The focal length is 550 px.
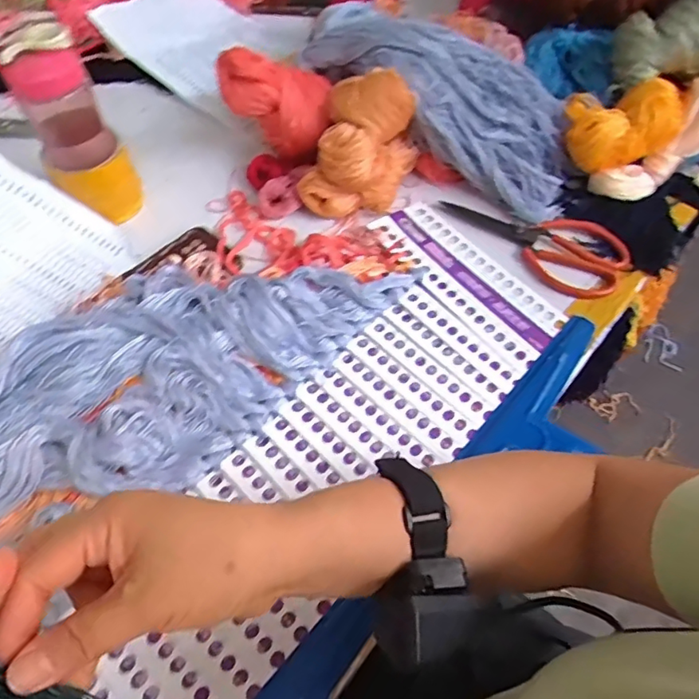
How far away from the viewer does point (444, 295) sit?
560mm

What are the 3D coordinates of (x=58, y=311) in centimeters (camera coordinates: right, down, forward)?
(-29.5, -3.9, 55.7)

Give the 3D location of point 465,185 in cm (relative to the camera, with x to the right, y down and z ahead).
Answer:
(13.4, -19.0, 63.1)

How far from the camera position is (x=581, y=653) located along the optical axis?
0.288 meters

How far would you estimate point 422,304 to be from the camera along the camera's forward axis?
1.805ft

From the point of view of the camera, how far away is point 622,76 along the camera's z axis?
2.022 feet

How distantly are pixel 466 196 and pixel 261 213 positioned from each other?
23.7cm

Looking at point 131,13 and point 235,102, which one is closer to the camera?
point 235,102

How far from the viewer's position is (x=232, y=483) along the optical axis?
1.504ft

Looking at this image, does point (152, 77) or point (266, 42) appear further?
point (266, 42)

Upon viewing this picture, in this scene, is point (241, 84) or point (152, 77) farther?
point (152, 77)

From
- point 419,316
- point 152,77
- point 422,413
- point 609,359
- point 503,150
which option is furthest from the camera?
point 609,359

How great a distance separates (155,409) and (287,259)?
0.206 m

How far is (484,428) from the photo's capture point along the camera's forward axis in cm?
48.2

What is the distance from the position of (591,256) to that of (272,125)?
376 mm

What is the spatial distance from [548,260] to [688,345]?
898 millimetres

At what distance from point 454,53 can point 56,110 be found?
0.413m

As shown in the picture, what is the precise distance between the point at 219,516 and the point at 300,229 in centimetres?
42.1

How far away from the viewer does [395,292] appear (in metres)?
0.542

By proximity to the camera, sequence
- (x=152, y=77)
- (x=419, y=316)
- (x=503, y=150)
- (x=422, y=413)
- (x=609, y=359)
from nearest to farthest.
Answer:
(x=422, y=413) < (x=419, y=316) < (x=503, y=150) < (x=152, y=77) < (x=609, y=359)

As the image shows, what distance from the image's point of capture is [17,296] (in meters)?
0.569

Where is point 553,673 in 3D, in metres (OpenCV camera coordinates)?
(0.107, 0.170, 0.288)

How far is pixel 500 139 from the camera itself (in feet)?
1.988
